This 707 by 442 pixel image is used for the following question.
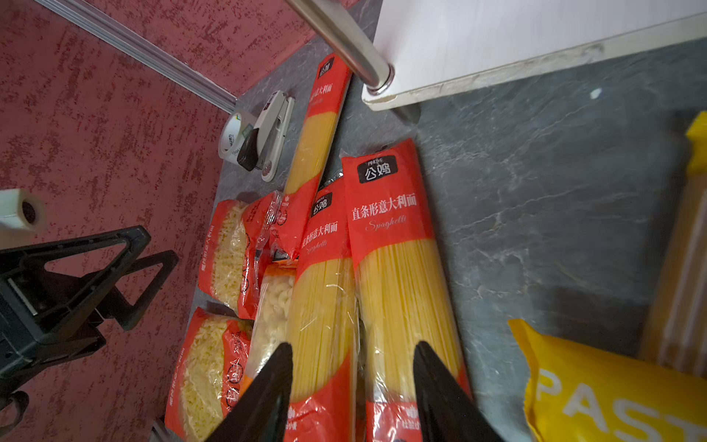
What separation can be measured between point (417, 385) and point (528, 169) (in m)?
0.185

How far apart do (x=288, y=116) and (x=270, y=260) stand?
248mm

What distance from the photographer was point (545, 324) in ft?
0.560

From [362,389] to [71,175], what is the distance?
2.050ft

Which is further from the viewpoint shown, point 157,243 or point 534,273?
point 157,243

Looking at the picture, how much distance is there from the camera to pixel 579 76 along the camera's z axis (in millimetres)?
192

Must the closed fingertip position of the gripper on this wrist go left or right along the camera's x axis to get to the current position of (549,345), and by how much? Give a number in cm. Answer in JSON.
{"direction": "right", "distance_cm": 11.0}

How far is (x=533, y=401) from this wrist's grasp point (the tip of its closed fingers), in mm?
114

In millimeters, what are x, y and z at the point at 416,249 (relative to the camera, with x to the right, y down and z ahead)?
(58, 28, 214)

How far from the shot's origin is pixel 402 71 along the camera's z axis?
221 millimetres

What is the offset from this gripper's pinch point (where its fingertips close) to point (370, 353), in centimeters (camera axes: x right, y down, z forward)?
(1.9, 5.7, 11.1)

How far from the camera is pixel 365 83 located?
0.231 metres

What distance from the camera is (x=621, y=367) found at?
0.389 ft

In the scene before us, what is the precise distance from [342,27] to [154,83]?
62.0 centimetres

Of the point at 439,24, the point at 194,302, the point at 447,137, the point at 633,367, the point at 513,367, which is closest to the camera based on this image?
the point at 633,367

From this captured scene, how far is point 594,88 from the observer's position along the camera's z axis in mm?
184

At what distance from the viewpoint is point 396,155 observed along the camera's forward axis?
24.9cm

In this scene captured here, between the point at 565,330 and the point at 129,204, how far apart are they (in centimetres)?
71.2

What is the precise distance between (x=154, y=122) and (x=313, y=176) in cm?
50.0

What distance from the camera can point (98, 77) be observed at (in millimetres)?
507

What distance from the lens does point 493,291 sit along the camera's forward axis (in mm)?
195

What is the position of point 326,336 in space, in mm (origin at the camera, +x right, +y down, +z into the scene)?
(-20, 98, 215)

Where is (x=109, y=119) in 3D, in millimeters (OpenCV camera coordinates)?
(-497, -184, 514)

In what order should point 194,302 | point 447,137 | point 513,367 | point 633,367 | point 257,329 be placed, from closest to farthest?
point 633,367
point 513,367
point 447,137
point 257,329
point 194,302

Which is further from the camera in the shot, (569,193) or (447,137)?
(447,137)

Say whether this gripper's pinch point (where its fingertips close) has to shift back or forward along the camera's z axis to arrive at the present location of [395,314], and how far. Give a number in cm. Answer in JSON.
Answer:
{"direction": "forward", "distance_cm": 10.8}
